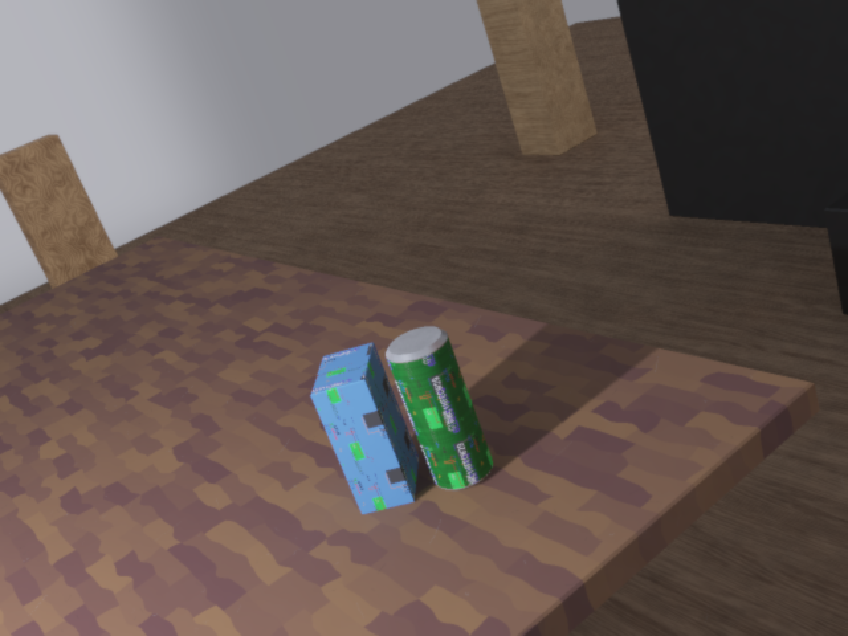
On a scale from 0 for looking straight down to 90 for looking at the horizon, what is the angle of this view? 68 degrees
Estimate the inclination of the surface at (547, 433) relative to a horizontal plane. 0 degrees
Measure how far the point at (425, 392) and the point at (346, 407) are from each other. 67 mm
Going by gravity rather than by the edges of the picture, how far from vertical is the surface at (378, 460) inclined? 0 degrees
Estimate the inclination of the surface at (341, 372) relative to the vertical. 90 degrees
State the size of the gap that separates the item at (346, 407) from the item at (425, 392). 18 mm
